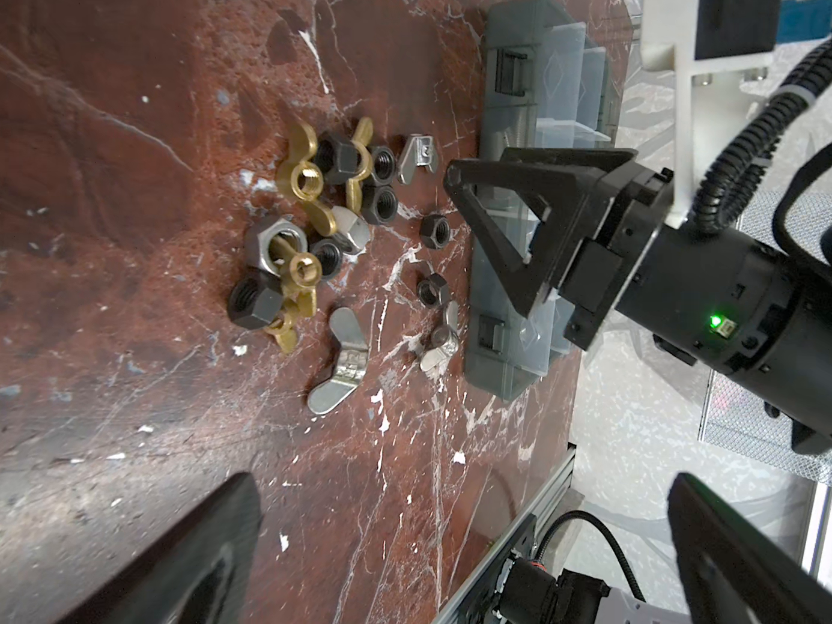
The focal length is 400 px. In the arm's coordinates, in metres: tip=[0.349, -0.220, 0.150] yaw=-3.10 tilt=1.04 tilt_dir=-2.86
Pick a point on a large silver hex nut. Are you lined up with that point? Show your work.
Large silver hex nut: pixel (351, 236)
Going straight down, the gripper lands at: (179, 354)
Gap right in the image ≈ 0.071 m
Gap up in the image ≈ 0.036 m
Image right, in the arm's axes = (cos(yaw), sin(yaw)) = (cos(-3.10), sin(-3.10)) = (-0.999, -0.042)
Image up, in the arm's axes = (-sin(yaw), cos(yaw)) = (0.042, -0.999)
Move = gap right · image right + gap up · image up = 0.071 · (-0.999, -0.042) + 0.036 · (0.042, -0.999) = (-0.069, -0.039) m
Target = tip + move = (0.349, -0.220) + (-0.069, -0.039) = (0.280, -0.259) m
Length of the move = √((-0.069)² + (-0.039)²) = 0.079 m
Lined up (within 0.02 m)? 0.079 ≥ 0.02, so no
